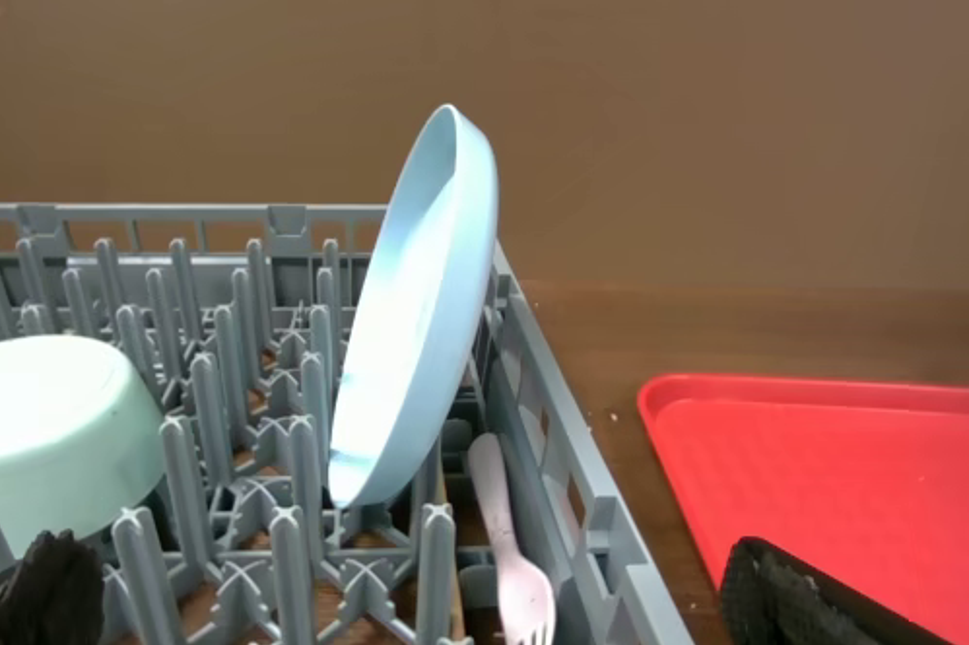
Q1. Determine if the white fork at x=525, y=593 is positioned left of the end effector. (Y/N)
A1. N

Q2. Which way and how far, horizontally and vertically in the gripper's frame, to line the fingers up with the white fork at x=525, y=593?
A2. 4.5 centimeters to the right, 12.3 centimeters down

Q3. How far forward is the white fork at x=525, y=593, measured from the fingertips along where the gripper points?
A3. 11.0 centimeters

